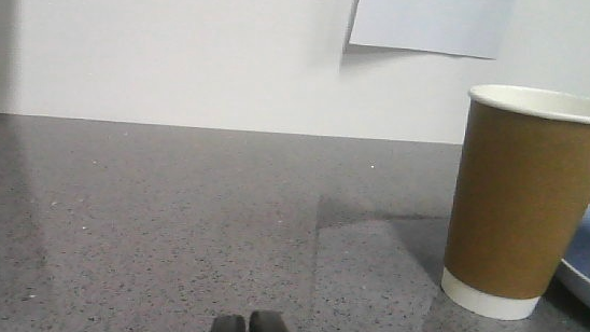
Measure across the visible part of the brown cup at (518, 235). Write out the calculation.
Physical span ≈ 14.6 cm
Edges: (506, 319), (541, 90)
Apparent span = sqrt((541 - 506)^2 + (319 - 90)^2) = 232 px
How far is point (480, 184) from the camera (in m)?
0.313
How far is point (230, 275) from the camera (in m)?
0.322
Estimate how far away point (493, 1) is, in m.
0.634
